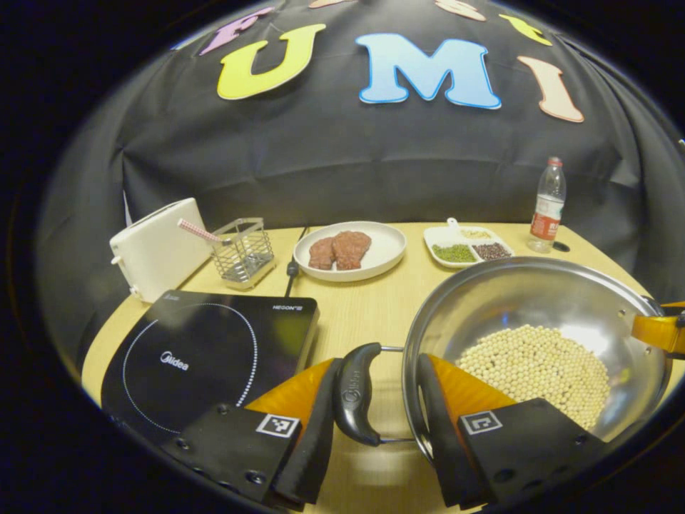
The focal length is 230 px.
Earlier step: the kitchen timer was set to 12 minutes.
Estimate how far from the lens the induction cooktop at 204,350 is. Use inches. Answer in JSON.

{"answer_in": 7.8}

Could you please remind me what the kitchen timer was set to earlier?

The kitchen timer was set to 12 minutes.

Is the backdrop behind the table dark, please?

Yes, it is dark.

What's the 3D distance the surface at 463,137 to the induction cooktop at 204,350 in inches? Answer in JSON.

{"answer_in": 27.3}

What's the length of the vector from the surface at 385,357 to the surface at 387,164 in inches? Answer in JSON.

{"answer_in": 19.4}

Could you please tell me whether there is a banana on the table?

No, there is no banana on the table.

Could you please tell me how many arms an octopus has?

Eight arms

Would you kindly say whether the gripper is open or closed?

The gripper is open.

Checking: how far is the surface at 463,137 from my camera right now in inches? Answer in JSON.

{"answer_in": 17.6}

